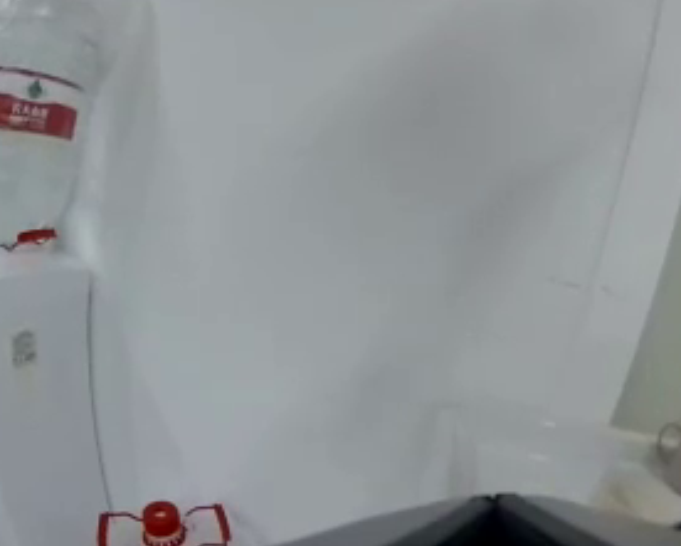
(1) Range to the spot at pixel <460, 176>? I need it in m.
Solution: Approx. 0.484 m
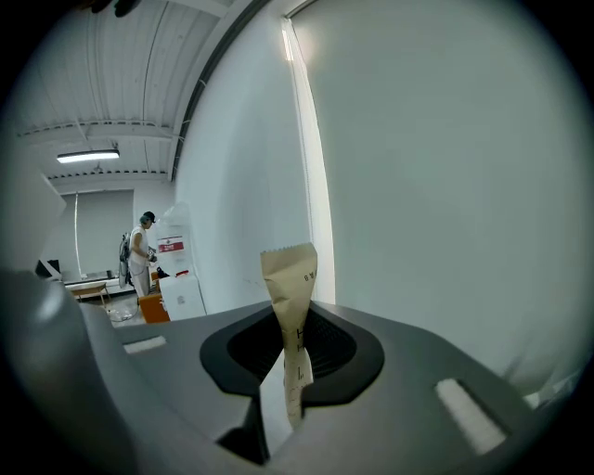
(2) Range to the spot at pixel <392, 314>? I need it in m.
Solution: Approx. 0.255 m
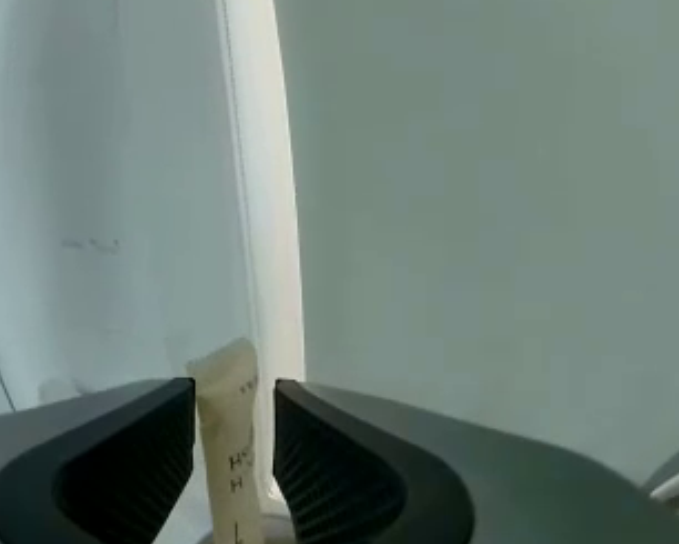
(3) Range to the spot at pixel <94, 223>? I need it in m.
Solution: Approx. 0.221 m
